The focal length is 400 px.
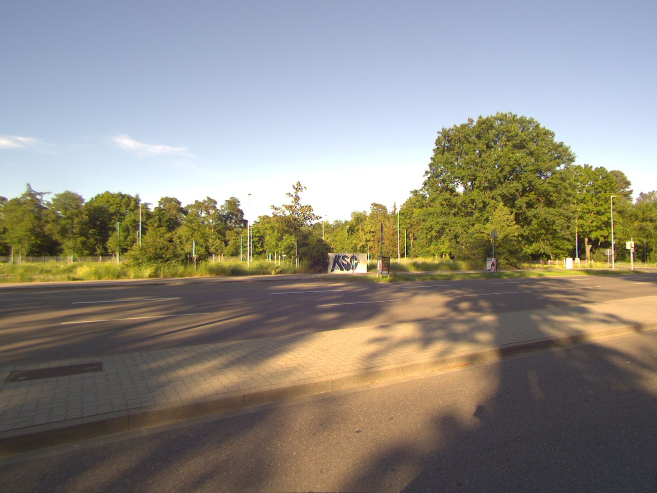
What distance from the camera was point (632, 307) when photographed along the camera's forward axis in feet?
31.5

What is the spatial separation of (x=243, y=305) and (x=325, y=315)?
2614mm

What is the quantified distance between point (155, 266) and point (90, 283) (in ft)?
21.3

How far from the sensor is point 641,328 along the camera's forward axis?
7.54 meters

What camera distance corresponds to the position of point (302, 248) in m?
28.8

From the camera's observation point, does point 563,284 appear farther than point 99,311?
Yes

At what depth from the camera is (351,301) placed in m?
11.3

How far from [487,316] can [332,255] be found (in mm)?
20716

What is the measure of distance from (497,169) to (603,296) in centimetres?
4003

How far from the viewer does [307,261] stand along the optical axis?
28025mm

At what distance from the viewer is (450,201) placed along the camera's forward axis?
194 feet

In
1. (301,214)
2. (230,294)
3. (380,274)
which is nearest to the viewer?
(230,294)

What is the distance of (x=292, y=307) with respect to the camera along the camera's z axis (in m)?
10.1

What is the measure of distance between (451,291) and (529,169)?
137 ft

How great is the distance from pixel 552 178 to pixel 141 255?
46.3 meters

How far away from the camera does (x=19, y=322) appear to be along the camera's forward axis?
7.90 m

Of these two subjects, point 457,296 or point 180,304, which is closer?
point 180,304

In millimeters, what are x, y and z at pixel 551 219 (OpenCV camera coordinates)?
(28155, -3299, 51515)

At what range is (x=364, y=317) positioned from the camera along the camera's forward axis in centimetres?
880

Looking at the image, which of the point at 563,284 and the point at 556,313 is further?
the point at 563,284

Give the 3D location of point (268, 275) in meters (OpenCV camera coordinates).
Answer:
(-3.33, 1.52, 22.42)

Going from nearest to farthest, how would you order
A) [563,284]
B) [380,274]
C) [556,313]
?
[556,313] < [563,284] < [380,274]

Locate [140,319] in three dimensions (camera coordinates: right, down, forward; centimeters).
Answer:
(-396, 146, 844)
